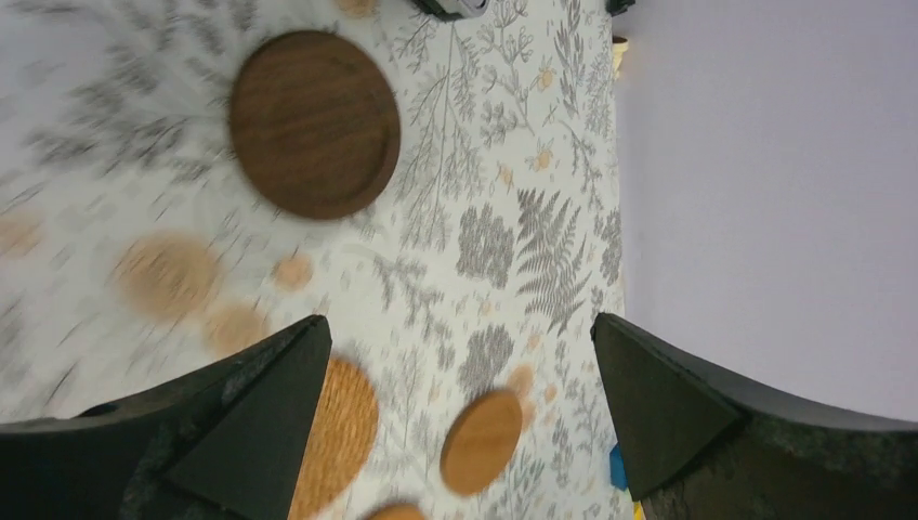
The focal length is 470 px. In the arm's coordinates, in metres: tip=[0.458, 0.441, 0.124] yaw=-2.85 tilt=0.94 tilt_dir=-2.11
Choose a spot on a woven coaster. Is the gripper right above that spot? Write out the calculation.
Woven coaster: pixel (339, 444)
Spot straight below the gripper: (287, 251)
Error right in the picture: about 0.015 m
Error up in the picture: about -0.121 m
Picture right, in the arm's axes = (cos(yaw), sin(yaw)) = (cos(-2.85), sin(-2.85)) = (-0.958, -0.287)
Picture up, in the arm's axes = (-sin(yaw), cos(yaw)) = (0.287, -0.958)
Move = error right * picture right + error up * picture up = 0.015 * (-0.958, -0.287) + (-0.121) * (0.287, -0.958) = (-0.049, 0.112) m
Target = tip + move = (0.458, 0.441) + (-0.049, 0.112) = (0.409, 0.553) m
Length of the move = sqrt((-0.049)^2 + 0.112^2) = 0.122 m
Lined up (within 0.02 m)? 0.122 >= 0.02, so no
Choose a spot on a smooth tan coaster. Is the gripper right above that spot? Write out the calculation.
Smooth tan coaster: pixel (486, 430)
Spot straight below the gripper: (287, 251)
Error right in the picture: about 0.140 m
Error up in the picture: about -0.177 m
Picture right, in the arm's axes = (cos(yaw), sin(yaw)) = (cos(-2.85), sin(-2.85)) = (-0.958, -0.287)
Picture up, in the arm's axes = (-sin(yaw), cos(yaw)) = (0.287, -0.958)
Move = error right * picture right + error up * picture up = 0.140 * (-0.958, -0.287) + (-0.177) * (0.287, -0.958) = (-0.185, 0.129) m
Target = tip + move = (0.458, 0.441) + (-0.185, 0.129) = (0.273, 0.570) m
Length of the move = sqrt((-0.185)^2 + 0.129^2) = 0.226 m
Lined up (within 0.02 m)? 0.226 >= 0.02, so no
